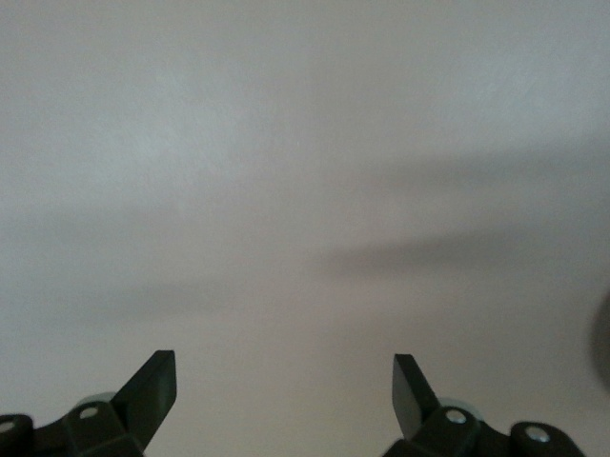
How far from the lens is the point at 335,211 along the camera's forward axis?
0.372 m

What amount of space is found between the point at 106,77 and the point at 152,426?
1.118ft

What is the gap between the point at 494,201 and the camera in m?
0.363

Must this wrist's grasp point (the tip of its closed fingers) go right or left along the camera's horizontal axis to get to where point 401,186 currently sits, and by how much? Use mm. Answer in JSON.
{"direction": "right", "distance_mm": 102}

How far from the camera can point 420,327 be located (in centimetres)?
39.5

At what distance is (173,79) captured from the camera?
350 mm

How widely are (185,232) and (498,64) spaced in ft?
1.125

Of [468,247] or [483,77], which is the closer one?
[483,77]

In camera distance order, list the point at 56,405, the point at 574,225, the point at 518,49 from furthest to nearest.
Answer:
1. the point at 56,405
2. the point at 574,225
3. the point at 518,49

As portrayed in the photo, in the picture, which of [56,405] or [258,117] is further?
[56,405]

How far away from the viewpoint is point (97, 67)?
0.351 metres

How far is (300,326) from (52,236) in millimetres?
281

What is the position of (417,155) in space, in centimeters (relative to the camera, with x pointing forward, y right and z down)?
(35.6, 10.6, -7.4)

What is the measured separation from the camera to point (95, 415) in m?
0.106

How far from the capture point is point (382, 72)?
1.119 feet

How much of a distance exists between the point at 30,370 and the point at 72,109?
1.000ft

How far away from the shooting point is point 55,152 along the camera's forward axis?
370 millimetres

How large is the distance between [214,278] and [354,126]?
0.212 metres

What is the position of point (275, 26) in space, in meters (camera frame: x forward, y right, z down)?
(0.336, -0.029, -0.190)

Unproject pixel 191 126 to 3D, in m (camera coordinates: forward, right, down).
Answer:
(0.359, -0.114, -0.104)

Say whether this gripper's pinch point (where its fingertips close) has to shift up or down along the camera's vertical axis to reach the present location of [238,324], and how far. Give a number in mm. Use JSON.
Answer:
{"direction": "down", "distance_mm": 38}

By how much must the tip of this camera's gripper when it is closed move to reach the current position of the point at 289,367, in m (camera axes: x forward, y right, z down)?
(0.248, -0.011, 0.088)

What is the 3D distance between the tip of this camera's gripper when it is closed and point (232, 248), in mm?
235

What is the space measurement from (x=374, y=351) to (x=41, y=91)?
1.411 ft

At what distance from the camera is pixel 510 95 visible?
1.118 ft

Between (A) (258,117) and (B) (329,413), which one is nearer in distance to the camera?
(A) (258,117)

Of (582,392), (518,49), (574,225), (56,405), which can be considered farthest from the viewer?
(56,405)
